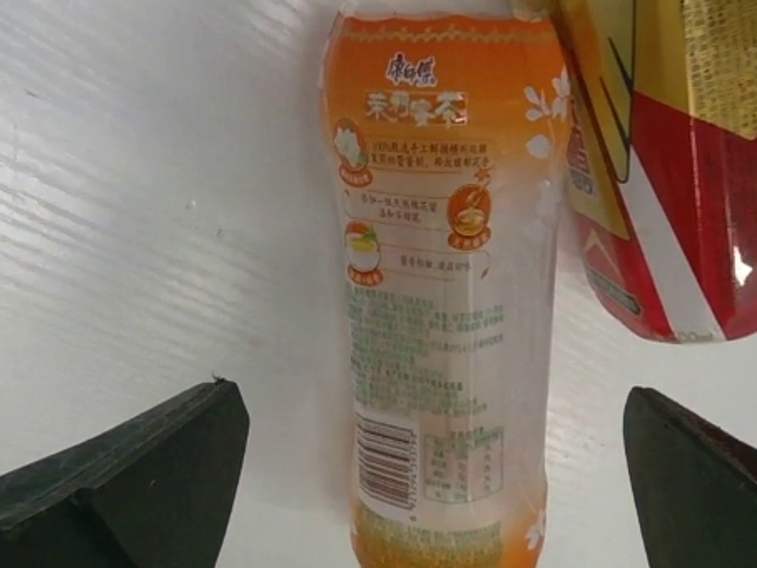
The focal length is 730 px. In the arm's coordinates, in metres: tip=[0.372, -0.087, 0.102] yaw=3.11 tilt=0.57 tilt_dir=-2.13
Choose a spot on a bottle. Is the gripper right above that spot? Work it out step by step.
Bottle: pixel (447, 124)
Spot straight below the gripper: (386, 319)
Error right in the picture ≈ 0.014 m
Error up in the picture ≈ 0.050 m
Picture right, in the arm's axes = (cos(yaw), sin(yaw)) = (cos(3.11), sin(3.11)) = (-1.000, 0.032)
Picture up, in the arm's axes = (-sin(yaw), cos(yaw)) = (-0.032, -1.000)
Move = error right · picture right + error up · picture up = 0.014 · (-1.000, 0.032) + 0.050 · (-0.032, -1.000) = (-0.016, -0.050) m
New position = tip + move = (0.372, -0.087) + (-0.016, -0.050) = (0.356, -0.137) m
Distance to move = √((-0.016)² + (-0.050)²) = 0.052 m
Lined up (within 0.02 m)? 0.052 ≥ 0.02, so no
